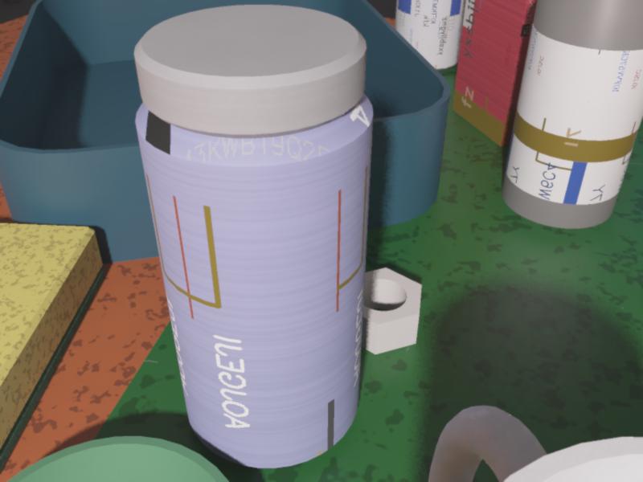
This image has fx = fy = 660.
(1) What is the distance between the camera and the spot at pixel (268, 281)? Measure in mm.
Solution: The depth of the spot at pixel (268, 281) is 173 millimeters.
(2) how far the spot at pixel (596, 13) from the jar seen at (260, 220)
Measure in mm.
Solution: The estimated distance from the jar seen at (260, 220) to the spot at pixel (596, 13) is 203 millimeters.
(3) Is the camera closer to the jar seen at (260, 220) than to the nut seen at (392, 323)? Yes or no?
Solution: yes
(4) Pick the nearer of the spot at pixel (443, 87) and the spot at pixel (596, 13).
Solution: Of the spot at pixel (596, 13) and the spot at pixel (443, 87), the one nearer the lens is the spot at pixel (596, 13).
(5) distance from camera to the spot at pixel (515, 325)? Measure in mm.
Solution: From the lens, the spot at pixel (515, 325) is about 285 millimeters away.
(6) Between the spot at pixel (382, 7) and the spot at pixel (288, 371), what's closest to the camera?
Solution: Between the spot at pixel (382, 7) and the spot at pixel (288, 371), the one more in the foreground is the spot at pixel (288, 371).
